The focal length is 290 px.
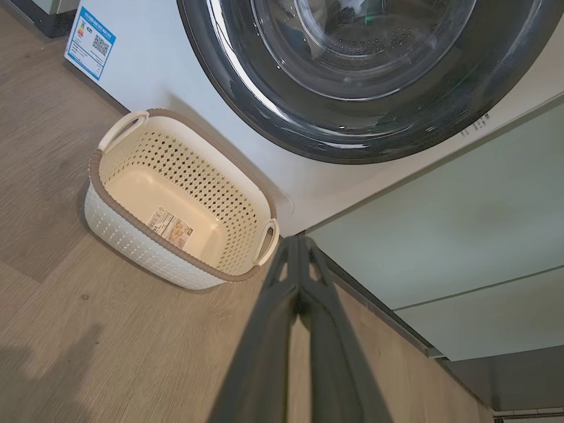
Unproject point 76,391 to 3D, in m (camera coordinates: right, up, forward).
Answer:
(-0.271, -0.238, 0.388)

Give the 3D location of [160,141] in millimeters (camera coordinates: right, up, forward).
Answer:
(-221, 129, 538)

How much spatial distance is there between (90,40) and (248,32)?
0.975 feet

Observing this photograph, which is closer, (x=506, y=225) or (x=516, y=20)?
(x=516, y=20)

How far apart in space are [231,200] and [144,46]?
311mm

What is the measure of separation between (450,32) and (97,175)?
1.659 ft

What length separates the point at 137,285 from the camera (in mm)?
495

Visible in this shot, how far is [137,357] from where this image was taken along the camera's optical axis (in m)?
0.45

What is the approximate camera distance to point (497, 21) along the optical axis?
12.70 inches

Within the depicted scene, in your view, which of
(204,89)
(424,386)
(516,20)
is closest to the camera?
(516,20)

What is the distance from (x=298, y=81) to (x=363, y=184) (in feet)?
0.78

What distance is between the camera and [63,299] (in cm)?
42.1

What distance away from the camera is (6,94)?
474 millimetres

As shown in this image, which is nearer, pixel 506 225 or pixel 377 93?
pixel 377 93

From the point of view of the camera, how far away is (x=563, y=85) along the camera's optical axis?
1.189 feet

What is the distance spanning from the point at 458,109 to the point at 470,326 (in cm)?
75.6

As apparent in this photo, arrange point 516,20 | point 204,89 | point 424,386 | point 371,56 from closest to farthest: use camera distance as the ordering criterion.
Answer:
point 516,20 < point 371,56 < point 204,89 < point 424,386

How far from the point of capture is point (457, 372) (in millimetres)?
1110

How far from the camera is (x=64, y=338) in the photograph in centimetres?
40.4

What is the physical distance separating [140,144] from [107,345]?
0.33 meters

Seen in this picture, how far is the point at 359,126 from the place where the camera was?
0.46 meters

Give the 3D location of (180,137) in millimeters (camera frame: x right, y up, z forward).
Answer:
(-185, 135, 537)

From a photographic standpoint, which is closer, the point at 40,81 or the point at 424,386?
the point at 40,81
